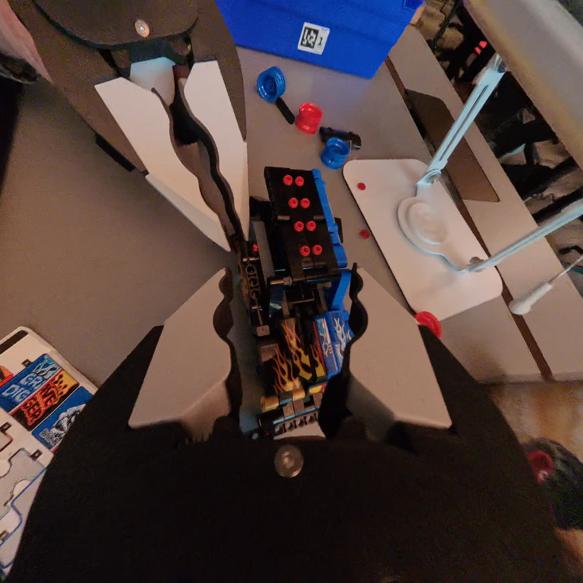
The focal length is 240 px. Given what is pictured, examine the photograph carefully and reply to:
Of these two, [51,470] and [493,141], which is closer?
[51,470]

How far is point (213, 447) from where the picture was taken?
0.05 metres

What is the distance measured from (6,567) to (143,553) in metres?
0.17

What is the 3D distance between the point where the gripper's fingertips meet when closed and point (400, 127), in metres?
0.40

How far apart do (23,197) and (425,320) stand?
0.36m

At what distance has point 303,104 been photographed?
1.010 ft

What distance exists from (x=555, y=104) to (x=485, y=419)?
0.23 m

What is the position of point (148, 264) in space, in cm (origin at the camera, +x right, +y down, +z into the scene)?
(-11.6, -2.2, 19.8)

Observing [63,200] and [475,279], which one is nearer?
[63,200]

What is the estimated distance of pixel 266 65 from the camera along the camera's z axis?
0.35 metres

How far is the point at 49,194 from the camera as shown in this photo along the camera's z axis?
0.637 ft

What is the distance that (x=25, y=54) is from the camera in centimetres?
14.0

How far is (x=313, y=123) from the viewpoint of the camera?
0.31 m

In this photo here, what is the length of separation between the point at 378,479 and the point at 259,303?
4.72 inches

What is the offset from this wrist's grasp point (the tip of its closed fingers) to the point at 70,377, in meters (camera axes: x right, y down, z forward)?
(-0.141, 0.069, 0.003)

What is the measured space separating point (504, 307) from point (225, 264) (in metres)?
0.34

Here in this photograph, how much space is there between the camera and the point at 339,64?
395 millimetres

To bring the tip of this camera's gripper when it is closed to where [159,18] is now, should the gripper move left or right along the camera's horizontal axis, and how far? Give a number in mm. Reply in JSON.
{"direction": "left", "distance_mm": 64}

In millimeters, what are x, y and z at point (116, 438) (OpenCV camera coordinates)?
(-40, 34, 56)

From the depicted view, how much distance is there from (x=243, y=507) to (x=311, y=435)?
0.16m

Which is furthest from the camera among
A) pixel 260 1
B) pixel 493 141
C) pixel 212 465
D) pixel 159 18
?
pixel 493 141

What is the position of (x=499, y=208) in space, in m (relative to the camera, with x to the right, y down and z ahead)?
(0.338, -0.134, 0.398)

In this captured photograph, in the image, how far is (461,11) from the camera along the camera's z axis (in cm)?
165.8

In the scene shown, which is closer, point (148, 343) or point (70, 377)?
point (148, 343)

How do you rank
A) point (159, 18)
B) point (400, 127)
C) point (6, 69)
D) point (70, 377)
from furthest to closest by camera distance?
point (400, 127), point (6, 69), point (70, 377), point (159, 18)

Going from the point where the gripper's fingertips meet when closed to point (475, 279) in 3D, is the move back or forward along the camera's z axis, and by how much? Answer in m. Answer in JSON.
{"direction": "forward", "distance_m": 0.155}

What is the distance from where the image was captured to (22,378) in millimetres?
150
